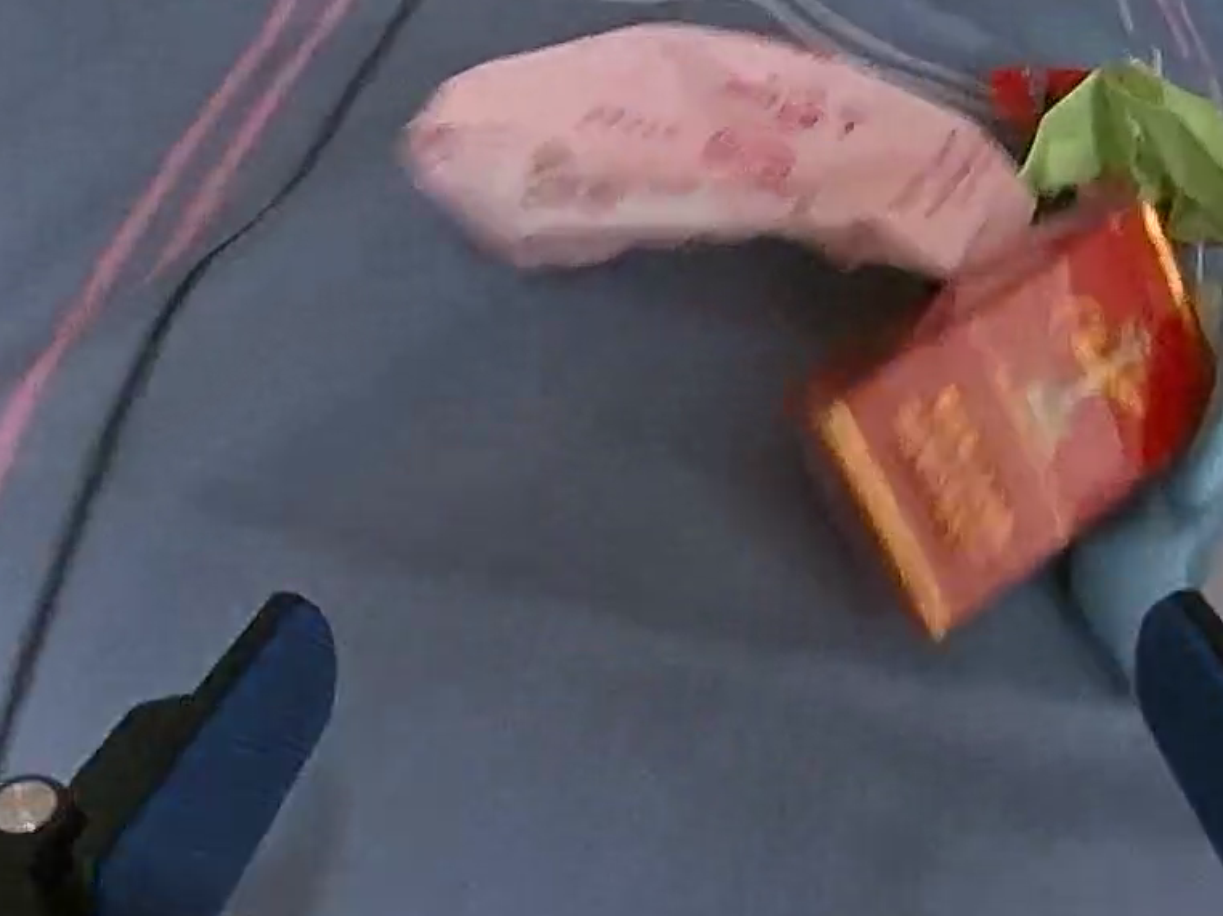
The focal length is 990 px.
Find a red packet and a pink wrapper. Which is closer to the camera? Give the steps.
Red packet: at (1060, 369), depth ≈ 18.6 cm
Pink wrapper: at (641, 137), depth ≈ 21.9 cm
Depths: 18.6 < 21.9
Answer: red packet
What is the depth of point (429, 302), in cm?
21.9
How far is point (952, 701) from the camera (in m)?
0.19
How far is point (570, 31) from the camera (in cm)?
29.8
